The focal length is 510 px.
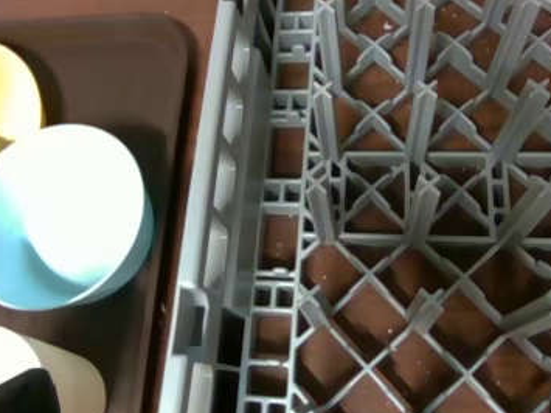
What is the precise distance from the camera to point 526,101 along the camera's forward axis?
24.5cm

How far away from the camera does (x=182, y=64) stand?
388mm

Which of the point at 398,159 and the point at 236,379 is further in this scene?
the point at 398,159

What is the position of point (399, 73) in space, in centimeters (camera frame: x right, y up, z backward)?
(8.4, 8.9, -34.0)

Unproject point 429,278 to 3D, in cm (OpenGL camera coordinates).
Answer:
(9.3, -4.4, -29.9)

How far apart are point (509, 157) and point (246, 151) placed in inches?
6.27

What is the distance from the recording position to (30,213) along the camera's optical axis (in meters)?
0.351

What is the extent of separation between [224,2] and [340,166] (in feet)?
0.392

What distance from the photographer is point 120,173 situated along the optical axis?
33.6 centimetres

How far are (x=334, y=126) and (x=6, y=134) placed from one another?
0.858ft

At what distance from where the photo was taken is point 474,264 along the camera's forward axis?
29.5 cm

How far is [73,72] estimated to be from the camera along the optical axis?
1.329ft

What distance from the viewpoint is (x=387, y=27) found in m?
0.361

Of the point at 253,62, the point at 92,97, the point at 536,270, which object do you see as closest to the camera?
the point at 536,270

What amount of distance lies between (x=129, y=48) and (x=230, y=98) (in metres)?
0.157

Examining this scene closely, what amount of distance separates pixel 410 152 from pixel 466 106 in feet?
0.166

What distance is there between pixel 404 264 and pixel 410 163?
0.065 metres

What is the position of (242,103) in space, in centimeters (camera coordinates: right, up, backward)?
(-1.9, 6.0, -29.7)

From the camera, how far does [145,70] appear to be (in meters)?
0.394

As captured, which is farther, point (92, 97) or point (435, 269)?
point (92, 97)

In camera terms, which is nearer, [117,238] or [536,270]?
[536,270]

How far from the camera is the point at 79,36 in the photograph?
41.1 centimetres

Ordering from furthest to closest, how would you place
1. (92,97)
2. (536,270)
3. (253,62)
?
(92,97)
(253,62)
(536,270)
